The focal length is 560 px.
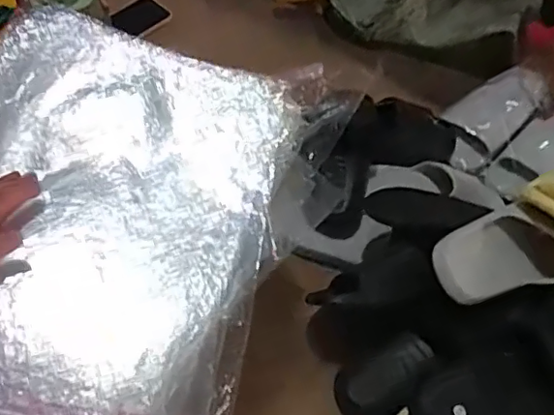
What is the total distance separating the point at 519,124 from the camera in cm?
106.8

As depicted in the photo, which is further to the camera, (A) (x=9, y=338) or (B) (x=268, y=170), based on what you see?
(B) (x=268, y=170)

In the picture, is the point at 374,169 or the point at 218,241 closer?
the point at 218,241

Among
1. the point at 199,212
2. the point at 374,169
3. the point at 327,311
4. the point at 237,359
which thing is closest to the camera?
the point at 237,359

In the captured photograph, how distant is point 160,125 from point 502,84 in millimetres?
735

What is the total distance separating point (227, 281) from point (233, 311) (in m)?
0.031

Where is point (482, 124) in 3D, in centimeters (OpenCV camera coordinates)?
(35.3, -14.5, 105.9)

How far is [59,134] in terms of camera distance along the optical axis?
58.8 centimetres

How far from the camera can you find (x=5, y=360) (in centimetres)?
45.7

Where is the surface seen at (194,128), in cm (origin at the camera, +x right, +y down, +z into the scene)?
(-9.5, -8.8, 62.2)

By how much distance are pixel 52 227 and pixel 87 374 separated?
0.154m

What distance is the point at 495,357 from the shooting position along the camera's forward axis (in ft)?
2.238

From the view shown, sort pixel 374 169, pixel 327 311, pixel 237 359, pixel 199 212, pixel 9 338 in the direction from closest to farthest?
pixel 9 338
pixel 237 359
pixel 199 212
pixel 327 311
pixel 374 169

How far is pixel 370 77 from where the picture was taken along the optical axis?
0.991 m

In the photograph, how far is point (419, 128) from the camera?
3.351 feet

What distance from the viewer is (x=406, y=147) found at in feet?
3.315

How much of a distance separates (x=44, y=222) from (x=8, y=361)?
14.2 centimetres

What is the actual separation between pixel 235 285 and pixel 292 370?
12.04 inches

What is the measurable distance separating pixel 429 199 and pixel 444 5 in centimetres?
50.2

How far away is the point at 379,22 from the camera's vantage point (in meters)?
1.178

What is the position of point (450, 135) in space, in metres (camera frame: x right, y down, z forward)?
(0.294, -0.123, 1.038)

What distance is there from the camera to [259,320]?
0.811 meters
